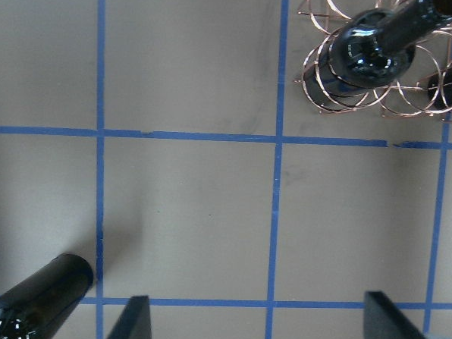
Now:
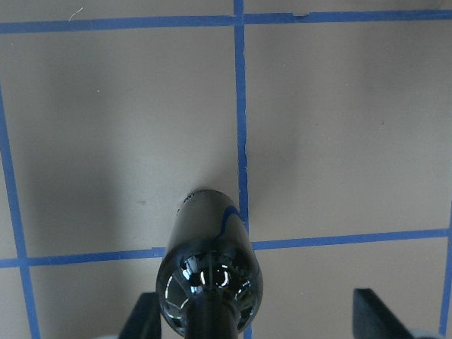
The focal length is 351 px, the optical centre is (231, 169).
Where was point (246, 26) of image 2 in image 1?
[105, 137]
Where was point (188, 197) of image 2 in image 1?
[55, 258]
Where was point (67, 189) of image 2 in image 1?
out of view
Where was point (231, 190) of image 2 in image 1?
[90, 257]
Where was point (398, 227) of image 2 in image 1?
[224, 296]
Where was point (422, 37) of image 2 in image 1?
[240, 153]
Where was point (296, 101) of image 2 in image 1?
[142, 193]
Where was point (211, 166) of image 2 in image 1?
[76, 236]
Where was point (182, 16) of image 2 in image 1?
[59, 128]
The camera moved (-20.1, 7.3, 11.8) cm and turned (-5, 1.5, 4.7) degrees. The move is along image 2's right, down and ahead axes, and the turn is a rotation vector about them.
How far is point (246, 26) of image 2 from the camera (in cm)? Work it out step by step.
In image 1: (105, 137)
Lens distortion: small
Without the rotation = (105, 137) rotated by (5, -1.5, -4.7) degrees = (90, 116)
Disparity in x = 90 - 246 = -156 px
Pixels from centre = 90 - 231 = -141 px
Depth = (focal length × move right - pixels from centre × move ahead) / disparity = (351 × (-20.1) - (-141) × 11.8) / (-156) = (-7055.1 - (-1663.8)) / (-156) = -5391.3 / (-156) = 34.6 cm
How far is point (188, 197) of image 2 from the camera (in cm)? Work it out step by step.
In image 1: (55, 258)
Lens distortion: small
Without the rotation = (55, 258) rotated by (5, -1.5, -4.7) degrees = (54, 241)
Disparity in x = 54 - 188 = -134 px
Pixels from centre = 54 - 231 = -177 px
Depth = (focal length × move right - pixels from centre × move ahead) / disparity = (351 × (-20.1) - (-177) × 11.8) / (-134) = (-7055.1 - (-2088.6)) / (-134) = -4966.5 / (-134) = 37.1 cm
